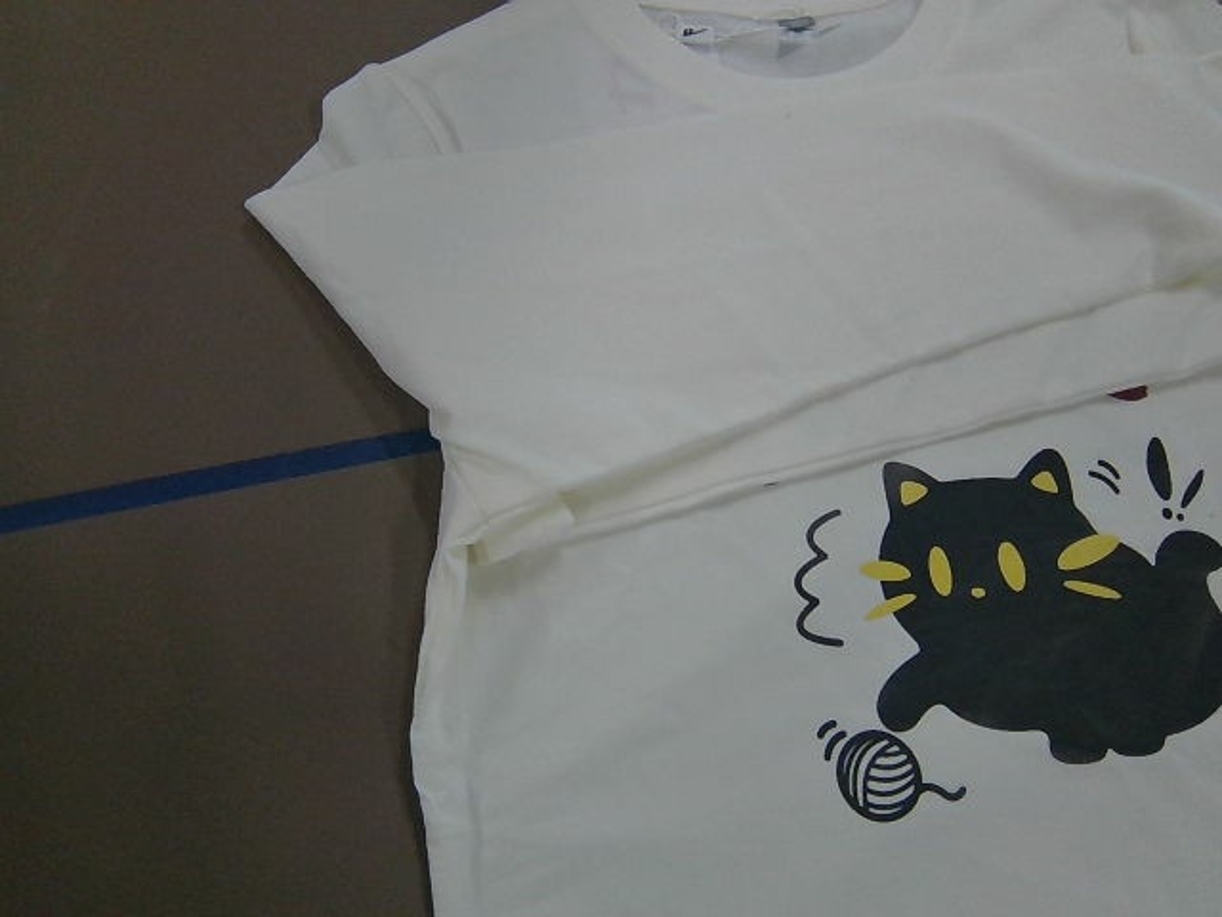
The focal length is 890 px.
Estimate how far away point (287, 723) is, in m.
0.303
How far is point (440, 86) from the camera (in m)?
0.392
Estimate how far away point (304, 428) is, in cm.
33.5
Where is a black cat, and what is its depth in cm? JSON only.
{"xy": [1045, 629], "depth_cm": 34.8}
